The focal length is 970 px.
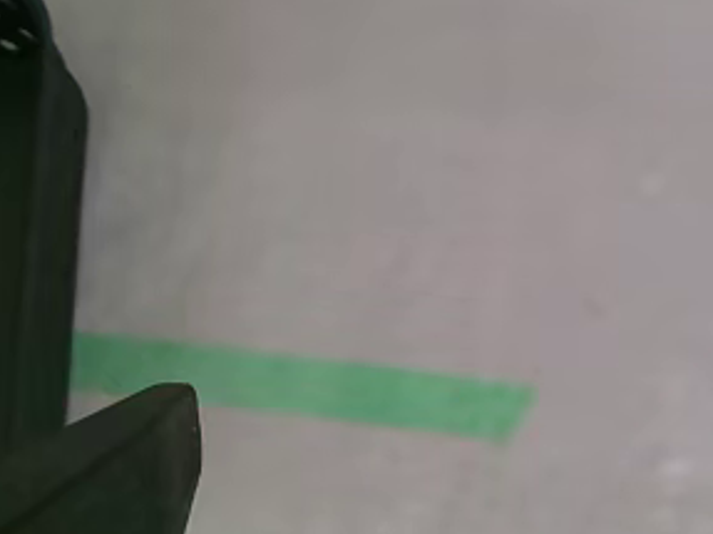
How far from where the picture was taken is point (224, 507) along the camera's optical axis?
1.029 ft

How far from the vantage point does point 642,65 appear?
0.339m

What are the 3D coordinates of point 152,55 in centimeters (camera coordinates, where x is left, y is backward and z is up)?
(7.0, -34.5, 7.4)

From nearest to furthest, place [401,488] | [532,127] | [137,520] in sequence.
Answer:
[137,520] → [401,488] → [532,127]

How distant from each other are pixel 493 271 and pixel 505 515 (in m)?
0.081

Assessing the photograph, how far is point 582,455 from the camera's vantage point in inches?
12.30

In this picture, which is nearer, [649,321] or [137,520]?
[137,520]

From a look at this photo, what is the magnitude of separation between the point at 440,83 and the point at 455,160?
0.029m

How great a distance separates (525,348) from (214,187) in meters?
0.119

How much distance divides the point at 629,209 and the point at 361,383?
0.364ft

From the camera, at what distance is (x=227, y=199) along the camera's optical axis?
1.095ft

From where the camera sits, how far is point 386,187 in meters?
0.333

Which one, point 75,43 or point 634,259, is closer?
point 634,259

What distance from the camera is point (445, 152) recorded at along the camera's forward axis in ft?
1.098

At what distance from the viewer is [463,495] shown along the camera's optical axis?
0.311m

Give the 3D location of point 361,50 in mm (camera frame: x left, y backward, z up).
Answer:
(-2, -343, 77)

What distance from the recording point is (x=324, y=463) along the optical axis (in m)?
0.315

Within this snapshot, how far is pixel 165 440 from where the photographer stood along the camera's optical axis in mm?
98

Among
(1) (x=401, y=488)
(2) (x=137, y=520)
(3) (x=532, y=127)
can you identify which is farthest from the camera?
(3) (x=532, y=127)

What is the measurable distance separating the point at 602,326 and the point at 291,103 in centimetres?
13.3

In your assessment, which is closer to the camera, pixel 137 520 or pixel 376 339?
pixel 137 520

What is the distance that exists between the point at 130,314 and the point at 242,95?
0.275 ft

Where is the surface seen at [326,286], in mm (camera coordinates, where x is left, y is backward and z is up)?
(9, -327, -7)
